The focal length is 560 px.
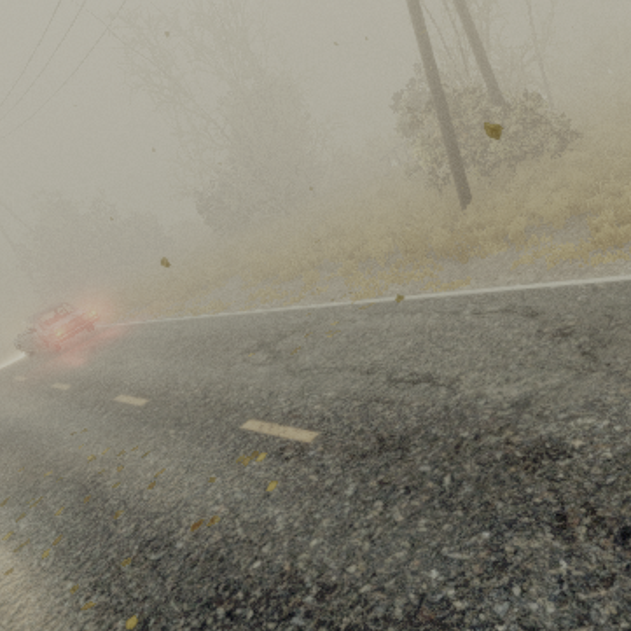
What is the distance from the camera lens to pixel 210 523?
18.0ft

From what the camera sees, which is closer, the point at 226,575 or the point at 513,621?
the point at 513,621

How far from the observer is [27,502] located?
840 centimetres

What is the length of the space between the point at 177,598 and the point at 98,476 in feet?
12.4

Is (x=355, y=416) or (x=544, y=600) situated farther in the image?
(x=355, y=416)

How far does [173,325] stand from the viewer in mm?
15735

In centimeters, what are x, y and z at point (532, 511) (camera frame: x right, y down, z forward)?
(152, 137, 376)

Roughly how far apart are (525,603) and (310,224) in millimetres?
20910

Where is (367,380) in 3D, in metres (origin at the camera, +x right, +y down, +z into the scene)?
(0.66, 0.82, 6.87)

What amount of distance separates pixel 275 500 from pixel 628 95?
54.1 ft

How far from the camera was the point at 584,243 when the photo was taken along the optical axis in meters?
8.10

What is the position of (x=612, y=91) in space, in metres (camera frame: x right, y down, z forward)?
(9.72, -7.26, 18.17)

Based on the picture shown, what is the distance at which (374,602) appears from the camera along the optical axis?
3690 millimetres

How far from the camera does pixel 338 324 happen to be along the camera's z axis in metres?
9.51

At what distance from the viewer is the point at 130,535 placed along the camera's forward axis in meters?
6.09

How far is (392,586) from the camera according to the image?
3.74 metres

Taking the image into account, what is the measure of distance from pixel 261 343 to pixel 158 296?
43.5ft

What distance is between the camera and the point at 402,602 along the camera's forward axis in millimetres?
3581

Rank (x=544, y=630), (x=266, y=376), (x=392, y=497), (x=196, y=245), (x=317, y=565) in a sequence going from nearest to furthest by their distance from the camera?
(x=544, y=630)
(x=317, y=565)
(x=392, y=497)
(x=266, y=376)
(x=196, y=245)

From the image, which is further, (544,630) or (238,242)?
(238,242)

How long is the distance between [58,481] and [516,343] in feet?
22.9

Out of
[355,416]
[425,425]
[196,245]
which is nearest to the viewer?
[425,425]
